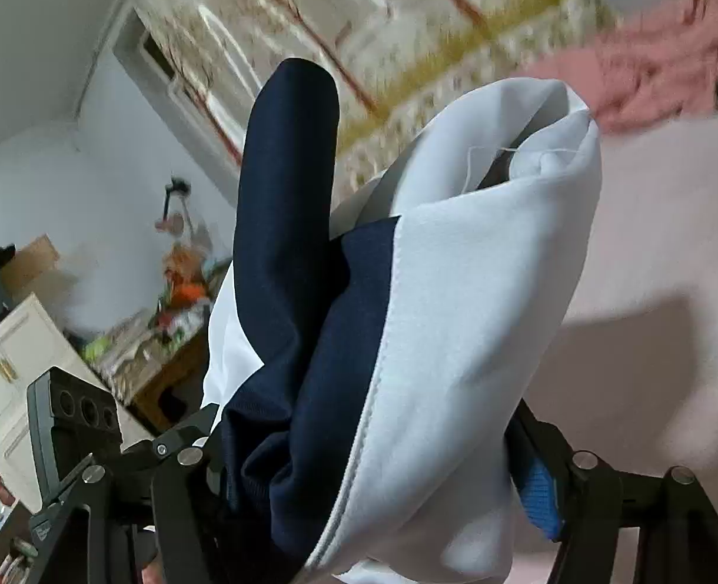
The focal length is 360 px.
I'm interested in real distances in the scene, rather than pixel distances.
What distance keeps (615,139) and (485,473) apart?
71.1 centimetres

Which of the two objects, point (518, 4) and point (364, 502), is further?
point (518, 4)

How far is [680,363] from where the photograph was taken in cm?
17.4

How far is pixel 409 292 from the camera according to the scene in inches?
3.10

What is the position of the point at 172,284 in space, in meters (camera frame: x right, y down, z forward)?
(-0.986, -0.037, 1.727)

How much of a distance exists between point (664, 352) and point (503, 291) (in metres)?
0.229

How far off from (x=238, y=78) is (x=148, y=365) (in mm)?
1208

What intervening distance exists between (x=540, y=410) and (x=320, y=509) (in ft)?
0.777

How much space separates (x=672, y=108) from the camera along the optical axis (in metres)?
0.377

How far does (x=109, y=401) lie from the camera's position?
8.37 inches

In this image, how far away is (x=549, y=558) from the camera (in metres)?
0.146

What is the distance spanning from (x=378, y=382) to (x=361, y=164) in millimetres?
1315

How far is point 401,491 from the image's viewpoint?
0.073 metres

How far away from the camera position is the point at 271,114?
3.38 inches

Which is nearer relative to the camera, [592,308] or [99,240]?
[592,308]

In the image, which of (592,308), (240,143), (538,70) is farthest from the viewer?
(240,143)

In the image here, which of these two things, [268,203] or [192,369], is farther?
[192,369]

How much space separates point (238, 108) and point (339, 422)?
4.908 ft

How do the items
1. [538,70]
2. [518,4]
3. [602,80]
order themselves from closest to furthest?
1. [602,80]
2. [538,70]
3. [518,4]

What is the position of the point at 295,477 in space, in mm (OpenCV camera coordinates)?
(-16, 44, 77)

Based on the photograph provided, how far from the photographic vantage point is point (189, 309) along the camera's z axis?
1581 millimetres

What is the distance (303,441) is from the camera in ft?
0.260

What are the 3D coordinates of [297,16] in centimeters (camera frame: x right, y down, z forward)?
(-26.4, -107.0, 109.8)
